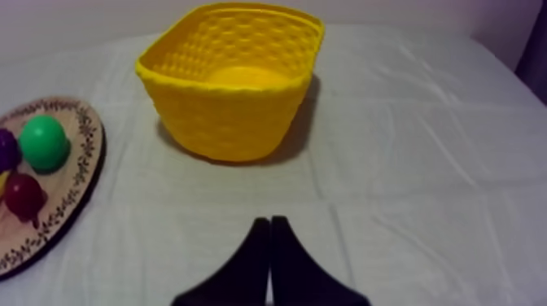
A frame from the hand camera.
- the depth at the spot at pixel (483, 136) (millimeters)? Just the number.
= 393
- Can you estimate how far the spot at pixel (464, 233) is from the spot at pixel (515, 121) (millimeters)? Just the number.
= 286
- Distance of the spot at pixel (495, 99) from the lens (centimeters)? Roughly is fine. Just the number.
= 47
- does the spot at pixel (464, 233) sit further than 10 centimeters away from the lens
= Yes
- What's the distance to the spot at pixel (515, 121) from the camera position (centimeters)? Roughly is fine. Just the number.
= 43
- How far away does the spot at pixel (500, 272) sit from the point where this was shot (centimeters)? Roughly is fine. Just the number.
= 25
